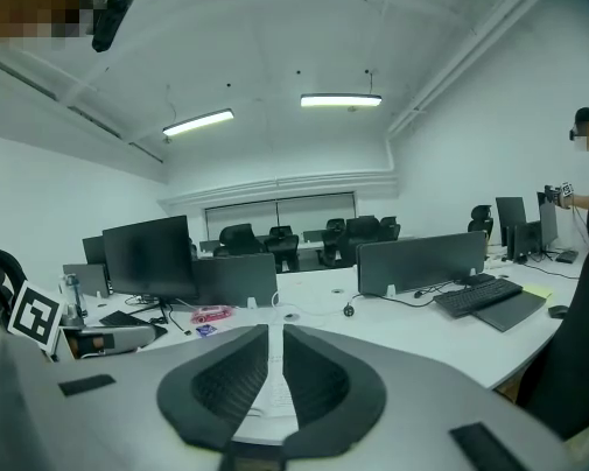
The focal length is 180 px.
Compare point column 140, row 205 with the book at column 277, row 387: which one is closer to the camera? book at column 277, row 387
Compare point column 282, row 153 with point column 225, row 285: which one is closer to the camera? point column 225, row 285
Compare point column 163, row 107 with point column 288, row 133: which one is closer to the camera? point column 163, row 107
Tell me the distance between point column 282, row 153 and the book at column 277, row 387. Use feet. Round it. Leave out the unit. 12
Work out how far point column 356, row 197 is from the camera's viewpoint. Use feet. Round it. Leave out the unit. 13
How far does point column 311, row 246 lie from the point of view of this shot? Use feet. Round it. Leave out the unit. 11
